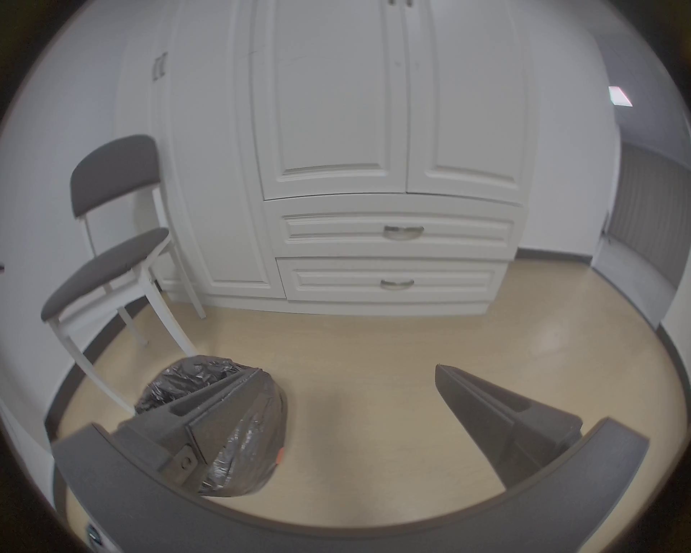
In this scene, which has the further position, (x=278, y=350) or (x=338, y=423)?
(x=278, y=350)

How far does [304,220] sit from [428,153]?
1.242 feet

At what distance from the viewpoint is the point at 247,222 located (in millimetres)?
537

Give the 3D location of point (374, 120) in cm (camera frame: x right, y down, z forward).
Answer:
(7.2, -37.7, 36.7)

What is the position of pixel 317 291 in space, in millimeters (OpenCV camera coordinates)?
(-97, 52, 654)

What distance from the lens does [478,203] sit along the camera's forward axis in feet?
1.405

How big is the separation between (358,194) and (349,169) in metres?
0.070

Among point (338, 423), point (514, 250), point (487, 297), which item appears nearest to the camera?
point (338, 423)

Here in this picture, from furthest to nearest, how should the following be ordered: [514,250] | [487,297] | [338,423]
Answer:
[487,297] > [514,250] > [338,423]

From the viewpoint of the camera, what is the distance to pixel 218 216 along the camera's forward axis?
21.00 inches

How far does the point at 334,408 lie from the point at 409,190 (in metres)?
0.598

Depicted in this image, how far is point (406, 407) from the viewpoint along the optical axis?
0.408m

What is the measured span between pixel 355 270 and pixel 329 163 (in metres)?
0.321

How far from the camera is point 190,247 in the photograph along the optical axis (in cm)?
60.9

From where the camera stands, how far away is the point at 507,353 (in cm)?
48.7

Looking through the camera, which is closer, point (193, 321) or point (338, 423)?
point (338, 423)

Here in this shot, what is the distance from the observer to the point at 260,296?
0.701 metres

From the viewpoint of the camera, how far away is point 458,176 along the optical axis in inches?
16.17

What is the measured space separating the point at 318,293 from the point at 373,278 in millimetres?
202

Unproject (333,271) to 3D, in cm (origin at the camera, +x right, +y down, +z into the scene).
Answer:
(-3.9, -1.9, 60.6)

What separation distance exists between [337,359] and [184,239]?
740mm

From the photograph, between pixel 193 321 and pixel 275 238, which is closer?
pixel 275 238

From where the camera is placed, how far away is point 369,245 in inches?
20.94
